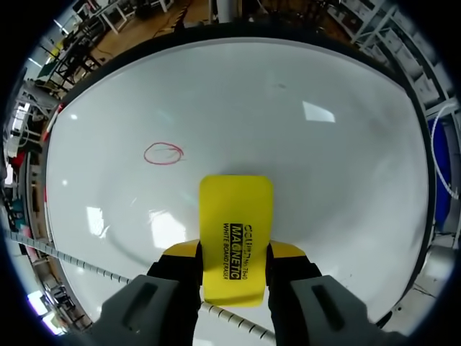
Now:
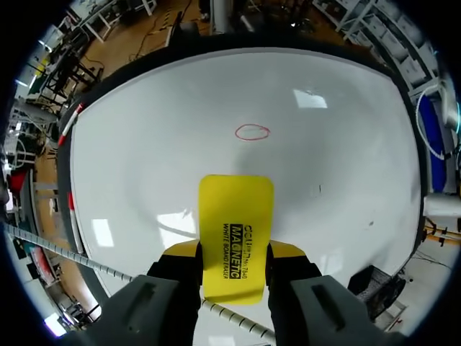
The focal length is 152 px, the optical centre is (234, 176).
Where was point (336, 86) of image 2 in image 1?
[320, 84]
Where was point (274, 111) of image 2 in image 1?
[196, 123]
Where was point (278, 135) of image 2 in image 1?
[192, 161]
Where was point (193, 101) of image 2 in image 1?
[119, 113]
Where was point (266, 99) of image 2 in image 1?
[190, 106]
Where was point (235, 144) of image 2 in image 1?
[141, 169]
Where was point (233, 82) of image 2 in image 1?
[160, 87]
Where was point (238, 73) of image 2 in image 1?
[169, 75]
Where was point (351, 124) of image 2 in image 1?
[337, 145]
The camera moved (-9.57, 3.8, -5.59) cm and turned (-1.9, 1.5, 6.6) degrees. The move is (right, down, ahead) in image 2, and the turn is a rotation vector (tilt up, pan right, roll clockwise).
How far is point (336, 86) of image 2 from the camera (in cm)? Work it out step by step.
Match in image 1: (320, 84)
Lens distortion: too large to triangulate
Depth ~ 18.2 cm
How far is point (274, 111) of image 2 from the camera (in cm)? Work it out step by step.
Match in image 1: (196, 123)
Lens distortion: too large to triangulate
Depth ~ 18.2 cm
